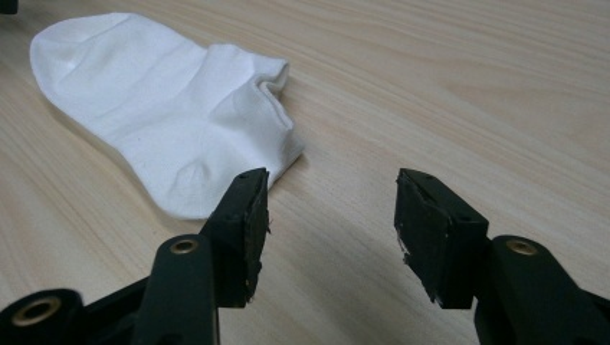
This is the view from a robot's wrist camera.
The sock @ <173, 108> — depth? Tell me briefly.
The distance from the camera to the sock @ <173, 108> is 16.3 cm.
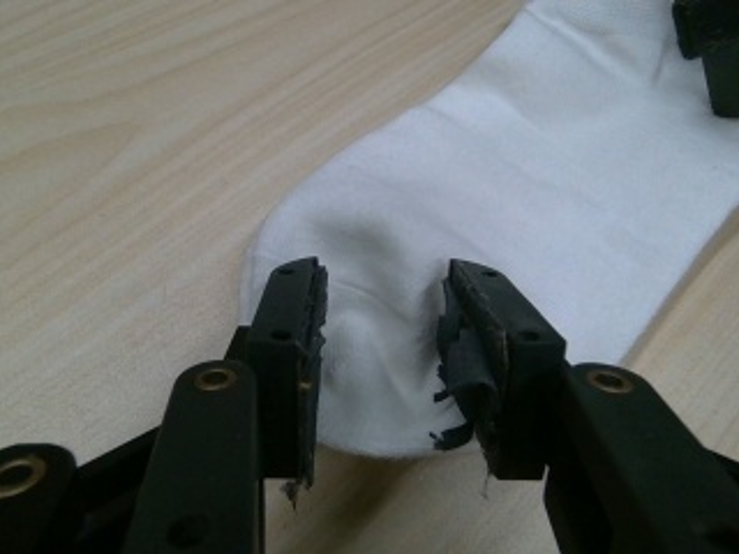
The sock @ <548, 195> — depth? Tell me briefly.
The distance from the camera to the sock @ <548, 195> is 13.0 cm.
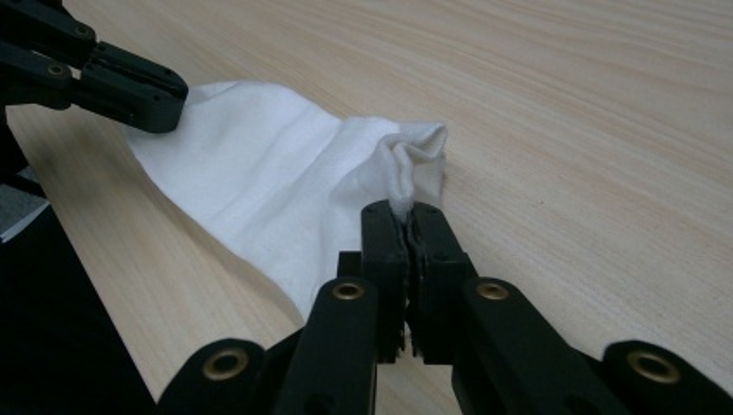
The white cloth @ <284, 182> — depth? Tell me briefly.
The distance from the camera to the white cloth @ <284, 182> is 18.1 cm.
